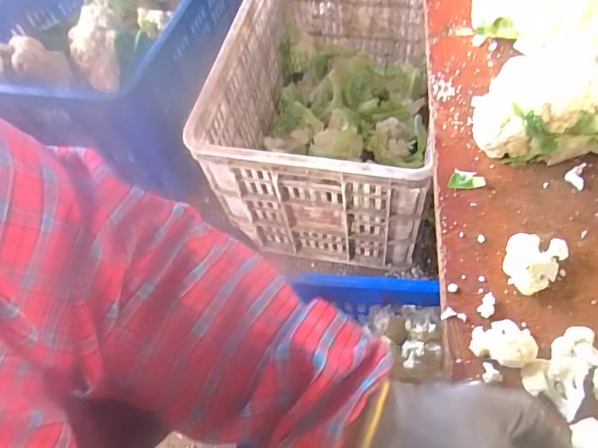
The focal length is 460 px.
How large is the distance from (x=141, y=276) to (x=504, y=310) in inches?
11.97

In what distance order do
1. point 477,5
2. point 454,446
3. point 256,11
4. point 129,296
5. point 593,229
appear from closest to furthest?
1. point 454,446
2. point 129,296
3. point 593,229
4. point 477,5
5. point 256,11

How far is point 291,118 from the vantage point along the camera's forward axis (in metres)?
0.89

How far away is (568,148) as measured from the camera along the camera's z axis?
1.468 ft

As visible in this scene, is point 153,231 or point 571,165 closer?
point 153,231

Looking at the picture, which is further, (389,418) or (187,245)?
(187,245)

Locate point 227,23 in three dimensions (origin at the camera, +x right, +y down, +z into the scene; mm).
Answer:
(-143, -408, 948)

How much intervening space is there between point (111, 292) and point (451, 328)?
0.28 meters

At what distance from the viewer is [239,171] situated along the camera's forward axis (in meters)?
0.67

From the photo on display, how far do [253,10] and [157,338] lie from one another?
2.180ft

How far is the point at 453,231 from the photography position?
1.450ft

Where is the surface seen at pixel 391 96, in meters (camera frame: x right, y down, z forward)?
(0.197, -0.270, 0.956)

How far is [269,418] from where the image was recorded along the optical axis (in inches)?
10.21

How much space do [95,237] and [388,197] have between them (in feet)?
1.47

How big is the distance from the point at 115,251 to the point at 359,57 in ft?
2.74

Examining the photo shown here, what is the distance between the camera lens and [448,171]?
0.48 m

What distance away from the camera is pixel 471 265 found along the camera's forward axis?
0.42m

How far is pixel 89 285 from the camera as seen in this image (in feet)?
0.84

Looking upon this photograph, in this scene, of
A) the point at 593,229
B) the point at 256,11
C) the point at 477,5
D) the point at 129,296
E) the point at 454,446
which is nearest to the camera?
the point at 454,446

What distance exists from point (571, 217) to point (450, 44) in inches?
11.30

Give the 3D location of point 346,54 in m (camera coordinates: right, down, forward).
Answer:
(0.103, -0.358, 0.963)

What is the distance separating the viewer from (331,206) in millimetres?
697

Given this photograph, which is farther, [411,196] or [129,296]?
[411,196]
